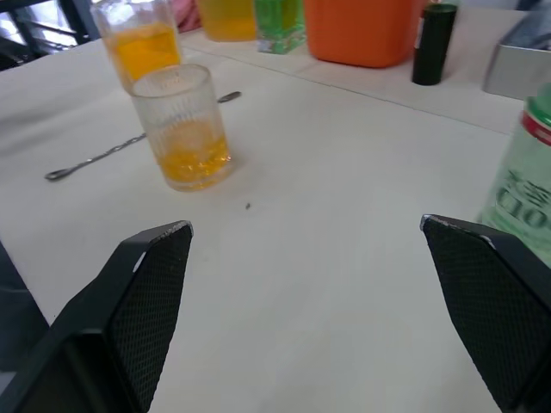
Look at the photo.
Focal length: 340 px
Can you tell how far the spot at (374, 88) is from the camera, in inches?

That's 16.6 inches.

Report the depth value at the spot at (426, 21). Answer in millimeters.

About 371 millimeters from the camera.

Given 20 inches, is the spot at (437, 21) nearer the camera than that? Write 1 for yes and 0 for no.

1

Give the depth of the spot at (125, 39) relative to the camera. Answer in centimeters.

I'd say 43.2 centimeters.

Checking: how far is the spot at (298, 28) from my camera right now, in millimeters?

Its depth is about 562 millimeters.

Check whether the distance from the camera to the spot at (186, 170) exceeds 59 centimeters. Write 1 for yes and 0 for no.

0

